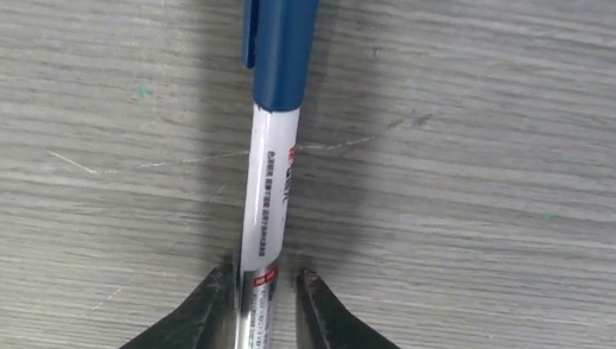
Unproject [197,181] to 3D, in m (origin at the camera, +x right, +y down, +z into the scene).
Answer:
(-0.028, 0.002, 0.129)

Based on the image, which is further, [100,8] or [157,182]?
[157,182]

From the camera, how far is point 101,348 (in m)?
0.162

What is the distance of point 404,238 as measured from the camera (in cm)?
14.1

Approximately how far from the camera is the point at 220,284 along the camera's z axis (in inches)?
4.97

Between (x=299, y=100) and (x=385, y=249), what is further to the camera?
(x=385, y=249)

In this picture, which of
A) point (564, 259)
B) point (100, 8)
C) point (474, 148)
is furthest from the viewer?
point (564, 259)

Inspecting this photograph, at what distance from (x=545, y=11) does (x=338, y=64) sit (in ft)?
0.140

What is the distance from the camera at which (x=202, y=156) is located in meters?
0.125

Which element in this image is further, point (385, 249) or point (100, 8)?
point (385, 249)

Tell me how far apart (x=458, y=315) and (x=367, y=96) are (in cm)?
7.9

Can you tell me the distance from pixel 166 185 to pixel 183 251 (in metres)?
0.022

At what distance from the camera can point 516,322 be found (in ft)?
0.526

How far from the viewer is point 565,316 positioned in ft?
0.523

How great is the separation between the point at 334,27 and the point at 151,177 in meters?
0.057

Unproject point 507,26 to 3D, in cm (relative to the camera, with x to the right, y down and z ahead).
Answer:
(4.1, -3.0, 11.2)

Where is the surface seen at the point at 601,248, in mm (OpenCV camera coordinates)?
(81, 21, 145)

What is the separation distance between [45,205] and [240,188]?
0.052 metres

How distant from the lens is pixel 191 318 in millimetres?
100

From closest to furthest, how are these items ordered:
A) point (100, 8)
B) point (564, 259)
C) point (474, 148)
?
point (100, 8)
point (474, 148)
point (564, 259)

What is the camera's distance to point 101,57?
11.1cm

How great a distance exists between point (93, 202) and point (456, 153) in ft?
0.305

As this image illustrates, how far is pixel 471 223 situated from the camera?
0.139 m
